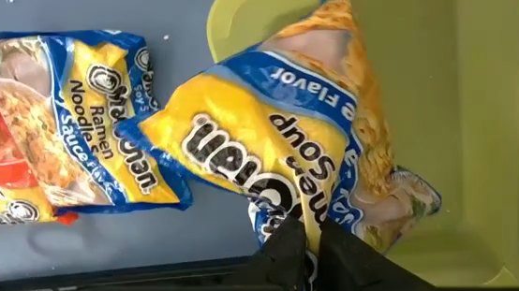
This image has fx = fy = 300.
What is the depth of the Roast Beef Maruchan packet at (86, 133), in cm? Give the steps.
Actual size ≈ 12.4 cm
Edge pixels: (57, 33), (109, 211)
Size in the image = √((109 − 57)² + (211 − 33)²) = 185 px
Depth = focal length × actual size / size in the image = 300 × 12.4 / 185 = 20.1 cm
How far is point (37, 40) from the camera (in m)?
0.18
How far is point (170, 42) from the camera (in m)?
0.20
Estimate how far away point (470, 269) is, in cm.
21.1
